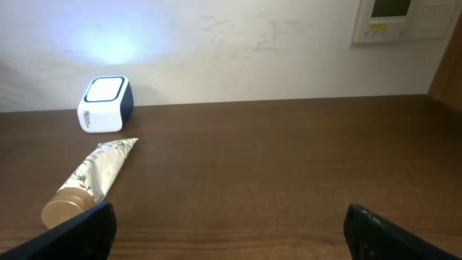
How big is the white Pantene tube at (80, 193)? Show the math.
Real size ≈ 18.1 cm
Opposite edges: (51, 227), (129, 138)
Size in pixels = sqrt((129 - 51)^2 + (227 - 138)^2) = 118 px
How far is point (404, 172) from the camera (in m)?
0.37
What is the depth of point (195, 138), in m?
0.48
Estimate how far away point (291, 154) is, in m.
0.42
